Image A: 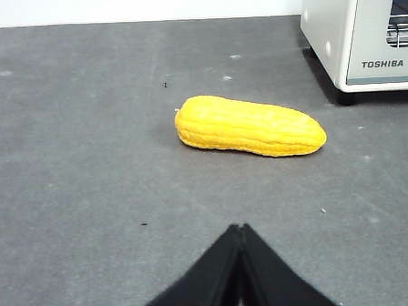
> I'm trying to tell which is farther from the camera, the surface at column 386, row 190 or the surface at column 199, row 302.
the surface at column 386, row 190
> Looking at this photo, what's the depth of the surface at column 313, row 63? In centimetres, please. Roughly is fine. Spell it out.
fifty-four centimetres
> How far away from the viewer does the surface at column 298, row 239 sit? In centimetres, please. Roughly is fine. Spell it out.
twenty-eight centimetres
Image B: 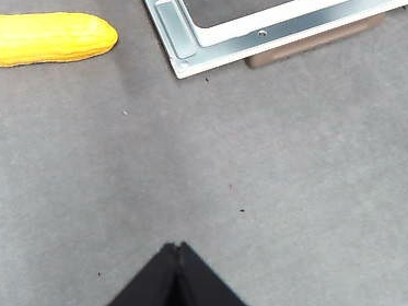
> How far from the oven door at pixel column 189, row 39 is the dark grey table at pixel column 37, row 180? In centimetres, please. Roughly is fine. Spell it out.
eighteen centimetres
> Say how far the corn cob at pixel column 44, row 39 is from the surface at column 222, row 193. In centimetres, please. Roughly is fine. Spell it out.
twenty-two centimetres
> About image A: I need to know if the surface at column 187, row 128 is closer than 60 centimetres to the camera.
yes
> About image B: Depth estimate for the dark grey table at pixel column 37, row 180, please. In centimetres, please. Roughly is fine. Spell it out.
forty-four centimetres
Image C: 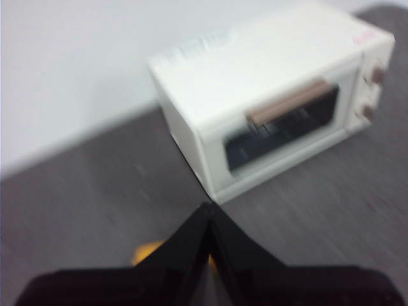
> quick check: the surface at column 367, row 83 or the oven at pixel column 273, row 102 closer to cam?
the oven at pixel column 273, row 102
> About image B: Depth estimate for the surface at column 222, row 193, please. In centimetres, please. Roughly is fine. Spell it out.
forty-four centimetres
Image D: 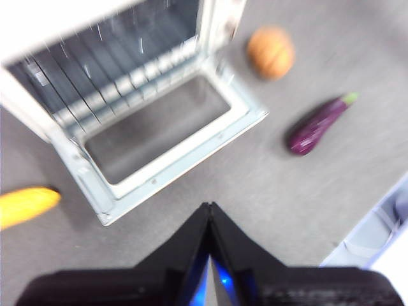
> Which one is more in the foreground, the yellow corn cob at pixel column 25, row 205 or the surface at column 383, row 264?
the yellow corn cob at pixel column 25, row 205
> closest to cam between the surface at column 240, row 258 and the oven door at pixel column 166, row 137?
the surface at column 240, row 258
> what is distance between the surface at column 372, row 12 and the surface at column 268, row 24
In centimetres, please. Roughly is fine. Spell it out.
twenty-three centimetres
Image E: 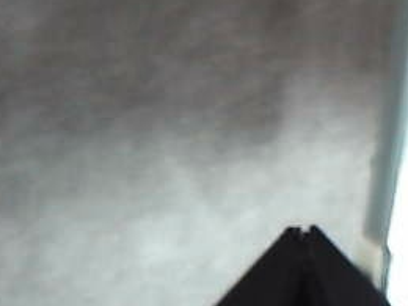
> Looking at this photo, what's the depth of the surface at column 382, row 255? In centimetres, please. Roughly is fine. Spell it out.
thirteen centimetres
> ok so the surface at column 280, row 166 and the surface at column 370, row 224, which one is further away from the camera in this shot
the surface at column 280, row 166
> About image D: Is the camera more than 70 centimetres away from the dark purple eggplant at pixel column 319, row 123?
no
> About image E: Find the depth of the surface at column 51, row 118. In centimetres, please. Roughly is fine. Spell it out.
fourteen centimetres
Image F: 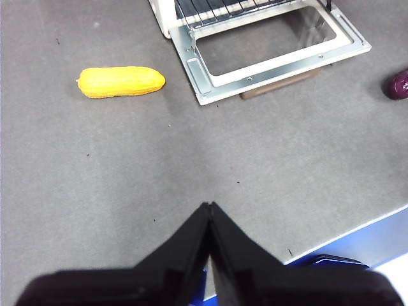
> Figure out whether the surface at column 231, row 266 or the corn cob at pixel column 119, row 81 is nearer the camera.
the surface at column 231, row 266
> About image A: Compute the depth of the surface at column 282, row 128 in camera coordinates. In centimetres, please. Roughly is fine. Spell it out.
thirty-five centimetres
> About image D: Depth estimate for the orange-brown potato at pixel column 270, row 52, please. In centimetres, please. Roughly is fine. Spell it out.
forty-nine centimetres
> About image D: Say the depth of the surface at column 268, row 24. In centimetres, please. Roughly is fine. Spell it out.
fifty-eight centimetres
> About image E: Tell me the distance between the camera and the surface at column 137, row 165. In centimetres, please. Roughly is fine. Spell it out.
fifteen centimetres
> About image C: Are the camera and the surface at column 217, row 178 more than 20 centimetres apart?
yes
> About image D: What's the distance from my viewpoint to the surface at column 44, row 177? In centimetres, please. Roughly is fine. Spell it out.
forty-four centimetres
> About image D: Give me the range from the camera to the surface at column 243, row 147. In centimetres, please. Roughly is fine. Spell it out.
forty-nine centimetres
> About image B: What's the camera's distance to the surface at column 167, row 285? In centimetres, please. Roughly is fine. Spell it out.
ten centimetres
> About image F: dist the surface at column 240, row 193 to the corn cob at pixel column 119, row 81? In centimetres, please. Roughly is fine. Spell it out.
twenty-six centimetres
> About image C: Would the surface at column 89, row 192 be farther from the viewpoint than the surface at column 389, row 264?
yes
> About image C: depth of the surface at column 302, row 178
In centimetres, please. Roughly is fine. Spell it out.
fifty-six centimetres
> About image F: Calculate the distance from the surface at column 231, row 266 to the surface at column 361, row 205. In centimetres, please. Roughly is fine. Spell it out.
forty centimetres
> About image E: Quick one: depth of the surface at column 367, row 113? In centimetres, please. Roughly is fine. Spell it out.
seventeen centimetres
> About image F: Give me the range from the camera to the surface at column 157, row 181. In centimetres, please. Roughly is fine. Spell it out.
forty-three centimetres
